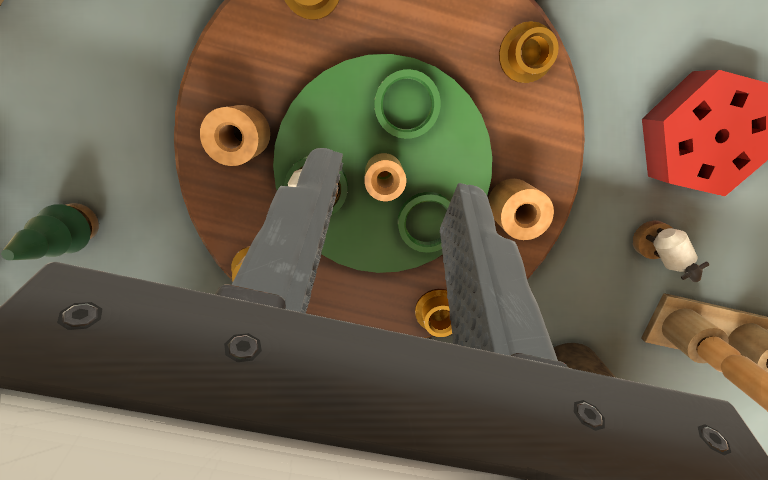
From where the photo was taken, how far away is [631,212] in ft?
0.998

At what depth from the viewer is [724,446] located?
66 mm

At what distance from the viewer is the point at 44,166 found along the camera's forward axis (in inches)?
11.02

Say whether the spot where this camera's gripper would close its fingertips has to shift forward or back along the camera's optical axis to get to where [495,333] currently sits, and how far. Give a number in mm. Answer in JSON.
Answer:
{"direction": "back", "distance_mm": 59}

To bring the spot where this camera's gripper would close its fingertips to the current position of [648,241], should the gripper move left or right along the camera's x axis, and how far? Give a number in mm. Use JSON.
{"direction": "right", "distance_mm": 178}

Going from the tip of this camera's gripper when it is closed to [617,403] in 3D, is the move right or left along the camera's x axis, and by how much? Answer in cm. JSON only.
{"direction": "right", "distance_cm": 3.2}

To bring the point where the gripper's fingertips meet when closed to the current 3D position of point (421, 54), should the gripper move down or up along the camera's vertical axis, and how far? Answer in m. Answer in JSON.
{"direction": "up", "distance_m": 0.088}

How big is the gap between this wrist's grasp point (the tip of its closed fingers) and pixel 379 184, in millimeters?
91

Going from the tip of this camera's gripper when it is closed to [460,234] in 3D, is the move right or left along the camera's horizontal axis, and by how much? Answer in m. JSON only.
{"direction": "right", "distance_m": 0.019}

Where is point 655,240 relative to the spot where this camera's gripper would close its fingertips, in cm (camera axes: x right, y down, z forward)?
(17.3, 1.7, 13.4)

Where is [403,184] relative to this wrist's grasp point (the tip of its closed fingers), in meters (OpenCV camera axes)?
(0.007, -0.013, 0.082)

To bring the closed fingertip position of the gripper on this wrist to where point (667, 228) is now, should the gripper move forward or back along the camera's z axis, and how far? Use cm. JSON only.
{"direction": "forward", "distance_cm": 14.8}

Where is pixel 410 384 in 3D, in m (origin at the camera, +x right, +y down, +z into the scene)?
(0.004, 0.020, 0.061)

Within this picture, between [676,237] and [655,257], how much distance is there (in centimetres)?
3.5

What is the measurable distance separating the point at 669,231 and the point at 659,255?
17 mm

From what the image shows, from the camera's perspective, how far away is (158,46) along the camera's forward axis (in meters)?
0.260

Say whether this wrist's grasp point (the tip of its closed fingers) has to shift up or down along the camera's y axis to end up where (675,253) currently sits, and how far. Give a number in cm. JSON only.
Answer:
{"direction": "down", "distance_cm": 2.5}

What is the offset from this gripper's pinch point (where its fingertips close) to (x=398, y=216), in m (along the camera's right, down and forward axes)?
(0.005, 0.002, 0.114)

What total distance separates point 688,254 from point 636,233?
0.037 metres

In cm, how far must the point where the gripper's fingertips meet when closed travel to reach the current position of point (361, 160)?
10.9
